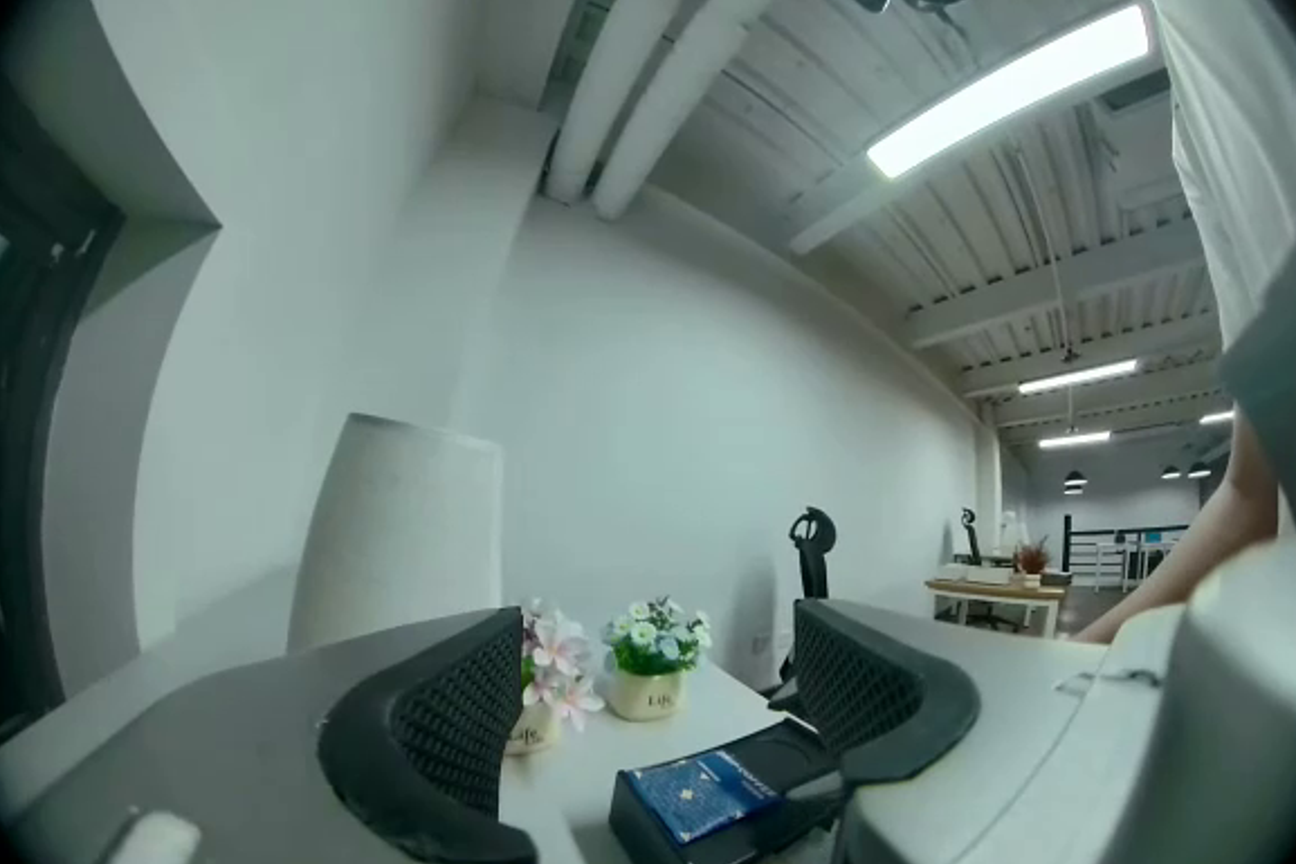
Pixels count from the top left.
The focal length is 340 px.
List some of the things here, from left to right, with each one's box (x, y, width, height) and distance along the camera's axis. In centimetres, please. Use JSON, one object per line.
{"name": "white lampshade", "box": [288, 413, 215, 238], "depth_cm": 14.9}
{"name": "potted artificial flower", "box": [505, 599, 99, 155], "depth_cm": 31.3}
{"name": "potted artificial flower", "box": [604, 597, 108, 123], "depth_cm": 45.3}

